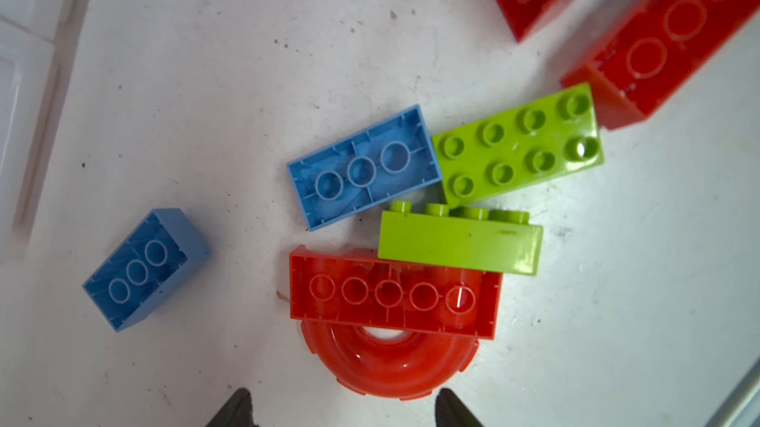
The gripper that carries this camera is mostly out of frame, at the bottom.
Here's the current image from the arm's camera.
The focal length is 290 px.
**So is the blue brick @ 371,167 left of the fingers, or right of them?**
right

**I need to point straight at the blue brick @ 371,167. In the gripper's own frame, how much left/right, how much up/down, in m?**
right: 0.014 m and up: 0.056 m

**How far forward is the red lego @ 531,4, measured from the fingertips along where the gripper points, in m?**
roughly 0.089 m

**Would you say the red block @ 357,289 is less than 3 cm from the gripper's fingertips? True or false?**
false

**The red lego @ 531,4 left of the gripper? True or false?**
false

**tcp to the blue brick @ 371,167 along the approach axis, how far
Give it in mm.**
roughly 71 mm

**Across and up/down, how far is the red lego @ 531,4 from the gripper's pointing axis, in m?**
right: 0.080 m and up: 0.116 m

